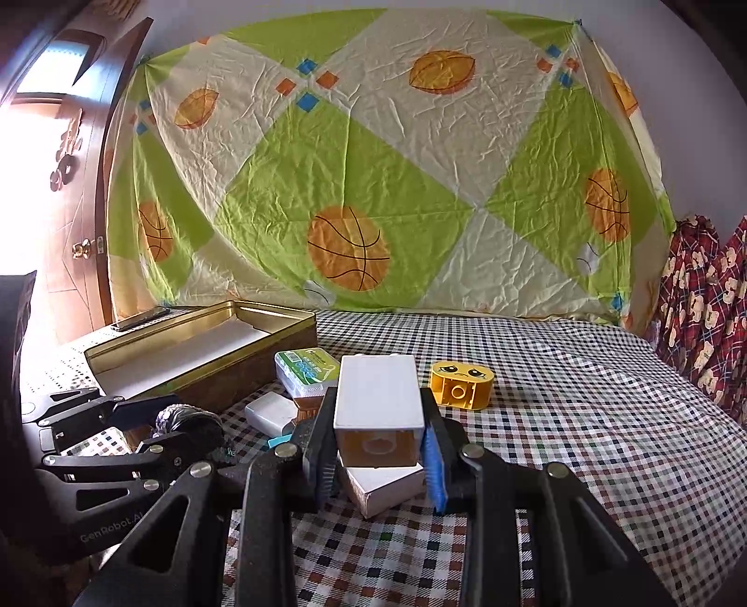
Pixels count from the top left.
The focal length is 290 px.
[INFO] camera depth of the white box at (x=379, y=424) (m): 0.09
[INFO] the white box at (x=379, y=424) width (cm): 3
